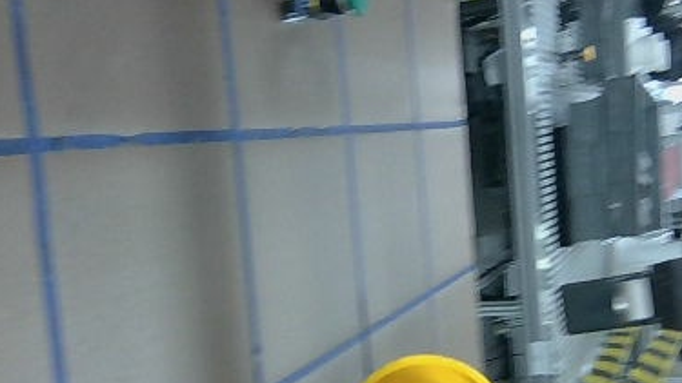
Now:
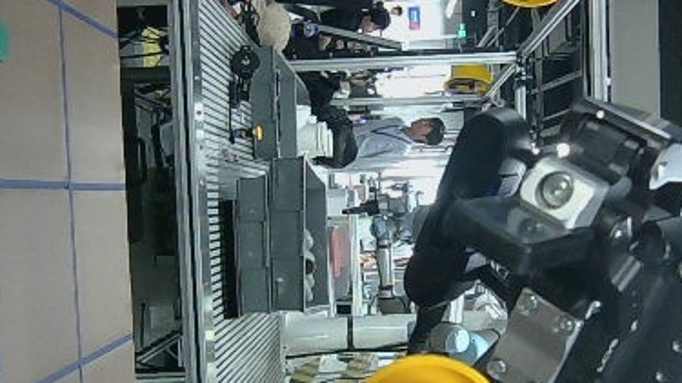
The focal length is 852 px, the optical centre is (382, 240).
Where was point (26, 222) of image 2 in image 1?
[381, 164]
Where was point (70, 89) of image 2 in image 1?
[413, 34]
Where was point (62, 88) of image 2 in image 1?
[407, 33]
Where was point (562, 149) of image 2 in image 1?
out of view
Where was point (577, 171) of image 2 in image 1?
out of view
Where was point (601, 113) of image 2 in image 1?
out of view
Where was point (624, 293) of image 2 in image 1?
out of view
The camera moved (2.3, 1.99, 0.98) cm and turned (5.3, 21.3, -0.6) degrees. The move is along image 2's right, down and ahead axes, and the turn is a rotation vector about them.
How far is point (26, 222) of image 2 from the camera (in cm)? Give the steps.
In image 1: (381, 164)
Lens distortion: small
With the camera's turn undone = (381, 164) rotated by (-5.3, -21.3, 0.6) degrees = (50, 240)
Shift in x = 50 − 26 = 24 px
Pixels from centre = 50 − 382 = -332 px
Depth = (focal length × move right − pixels from centre × move ahead) / shift = (852 × 2.3 − (-332) × 0.98) / 24 = (1959.6 − (-325.36)) / 24 = 2284.96 / 24 = 95.2 cm
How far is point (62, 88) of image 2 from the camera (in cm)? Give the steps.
In image 1: (407, 33)
Lens distortion: small
With the camera's turn undone = (407, 33) rotated by (-5.3, -21.3, 0.6) degrees = (83, 104)
Shift in x = 83 − 62 = 21 px
Pixels from centre = 83 − 382 = -299 px
Depth = (focal length × move right − pixels from centre × move ahead) / shift = (852 × 2.3 − (-299) × 0.98) / 21 = (1959.6 − (-293.02)) / 21 = 2252.62 / 21 = 107.3 cm
